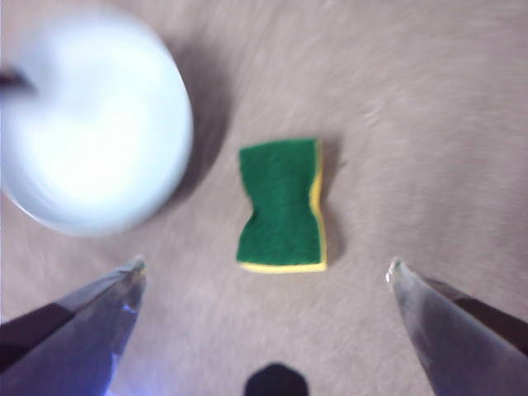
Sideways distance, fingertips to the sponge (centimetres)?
right 1.0
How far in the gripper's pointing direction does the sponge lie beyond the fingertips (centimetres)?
14.4
